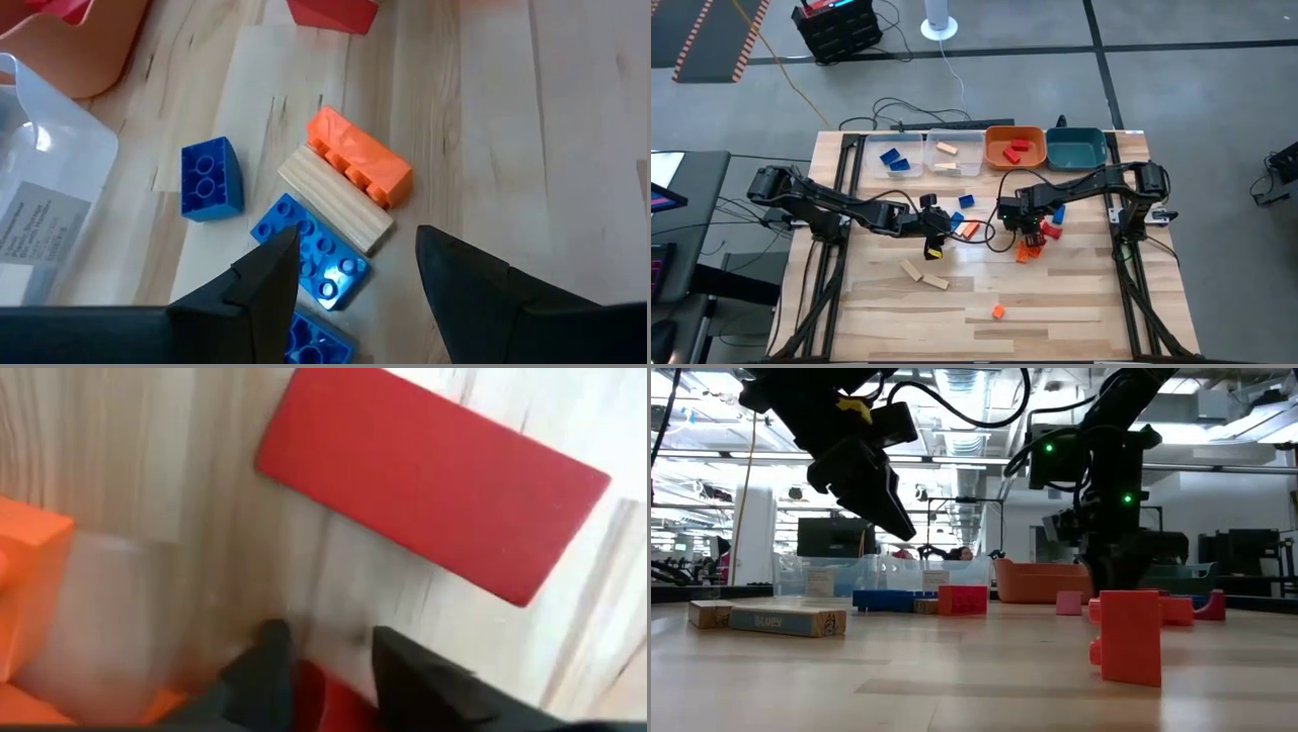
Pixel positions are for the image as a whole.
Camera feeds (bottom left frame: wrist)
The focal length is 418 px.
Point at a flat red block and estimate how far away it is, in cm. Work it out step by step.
Pixel: (432, 469)
Endpoints: (279, 406), (569, 543)
Size in the image = sqrt((569 - 279)^2 + (543 - 406)^2) = 321 px
Real size: about 6.3 cm
Distance = focal length * real size / size in the image = 418 * 6.3 / 321 = 8.2 cm
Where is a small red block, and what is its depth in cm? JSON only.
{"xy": [321, 720], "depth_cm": 8.6}
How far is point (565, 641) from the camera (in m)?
0.122
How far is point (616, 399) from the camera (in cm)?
9.7
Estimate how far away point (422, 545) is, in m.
0.083
